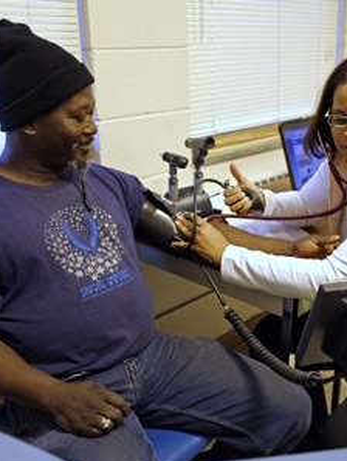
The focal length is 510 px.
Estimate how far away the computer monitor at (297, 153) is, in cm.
188.1
